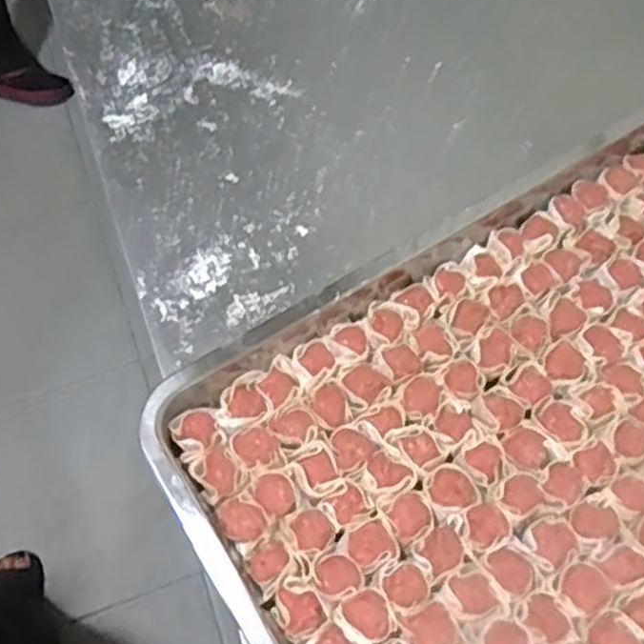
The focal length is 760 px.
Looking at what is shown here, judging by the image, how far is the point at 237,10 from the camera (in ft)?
2.346

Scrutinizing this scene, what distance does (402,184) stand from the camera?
632 millimetres

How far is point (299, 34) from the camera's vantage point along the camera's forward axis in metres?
0.702

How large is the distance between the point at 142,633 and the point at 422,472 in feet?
2.895

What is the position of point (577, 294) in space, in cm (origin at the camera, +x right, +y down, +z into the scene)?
(18.0, -2.0, 55.3)

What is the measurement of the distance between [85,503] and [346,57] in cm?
94.9

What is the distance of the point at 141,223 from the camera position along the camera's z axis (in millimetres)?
611

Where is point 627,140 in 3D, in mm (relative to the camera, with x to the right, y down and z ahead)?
(242, -145, 617)

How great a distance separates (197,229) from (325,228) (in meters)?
0.103

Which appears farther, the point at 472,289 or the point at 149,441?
the point at 472,289

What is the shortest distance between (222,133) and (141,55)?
4.79 inches

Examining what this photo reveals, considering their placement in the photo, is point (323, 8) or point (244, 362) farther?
point (323, 8)

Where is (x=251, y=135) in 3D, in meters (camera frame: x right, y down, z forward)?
(-0.061, -0.161, 0.650)

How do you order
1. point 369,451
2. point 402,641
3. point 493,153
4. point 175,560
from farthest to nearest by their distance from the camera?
point 175,560, point 493,153, point 369,451, point 402,641

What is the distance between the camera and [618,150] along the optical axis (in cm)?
61.2

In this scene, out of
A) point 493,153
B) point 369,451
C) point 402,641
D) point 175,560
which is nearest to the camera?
point 402,641

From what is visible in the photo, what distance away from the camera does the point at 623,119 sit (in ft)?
2.056

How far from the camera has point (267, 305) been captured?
581 millimetres

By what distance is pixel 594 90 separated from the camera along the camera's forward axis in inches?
25.41

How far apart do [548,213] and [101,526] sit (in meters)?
0.995

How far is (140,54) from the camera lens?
68.8 cm

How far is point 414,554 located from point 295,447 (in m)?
0.096

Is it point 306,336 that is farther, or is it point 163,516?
point 163,516
